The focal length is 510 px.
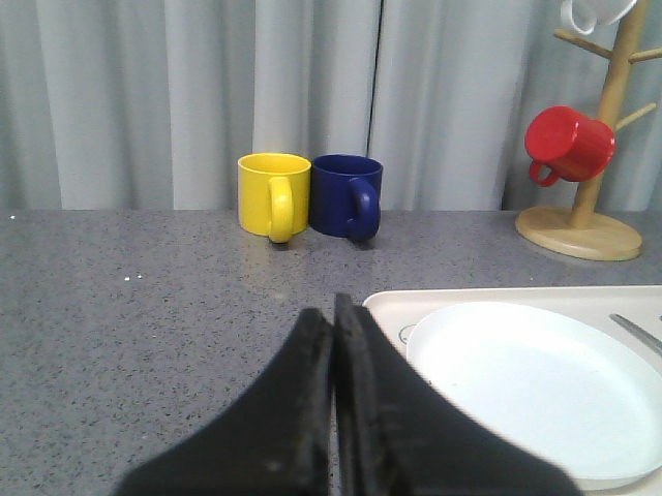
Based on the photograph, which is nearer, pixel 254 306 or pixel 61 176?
pixel 254 306

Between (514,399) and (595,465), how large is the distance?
65 millimetres

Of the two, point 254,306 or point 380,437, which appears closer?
point 380,437

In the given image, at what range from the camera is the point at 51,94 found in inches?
23.69

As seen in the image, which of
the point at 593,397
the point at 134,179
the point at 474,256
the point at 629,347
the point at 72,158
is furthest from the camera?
the point at 134,179

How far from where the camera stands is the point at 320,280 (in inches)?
20.46

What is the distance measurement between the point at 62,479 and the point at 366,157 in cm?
47.9

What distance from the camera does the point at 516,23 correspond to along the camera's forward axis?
0.625 m

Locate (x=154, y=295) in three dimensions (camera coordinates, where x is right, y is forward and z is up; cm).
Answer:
(-16.7, 47.9, -6.6)

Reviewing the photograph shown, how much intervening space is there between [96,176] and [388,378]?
65.6 cm

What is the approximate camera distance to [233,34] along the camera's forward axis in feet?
2.069

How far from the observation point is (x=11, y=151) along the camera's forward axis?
0.658 metres

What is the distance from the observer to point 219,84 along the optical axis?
637mm

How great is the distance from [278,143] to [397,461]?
2.044 ft

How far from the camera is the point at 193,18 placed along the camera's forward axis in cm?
59.4

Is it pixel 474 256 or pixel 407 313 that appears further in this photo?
pixel 474 256

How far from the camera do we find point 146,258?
0.545 metres

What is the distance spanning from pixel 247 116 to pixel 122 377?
0.389 metres

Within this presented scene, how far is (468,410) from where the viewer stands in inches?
13.96

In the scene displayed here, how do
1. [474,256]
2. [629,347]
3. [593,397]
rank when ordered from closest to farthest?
[593,397]
[629,347]
[474,256]

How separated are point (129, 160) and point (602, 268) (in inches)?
23.45

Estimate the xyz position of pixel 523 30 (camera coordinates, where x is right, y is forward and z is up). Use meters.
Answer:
(0.235, 0.627, 0.239)

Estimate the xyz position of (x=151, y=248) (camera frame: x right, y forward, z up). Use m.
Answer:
(-0.202, 0.569, -0.026)
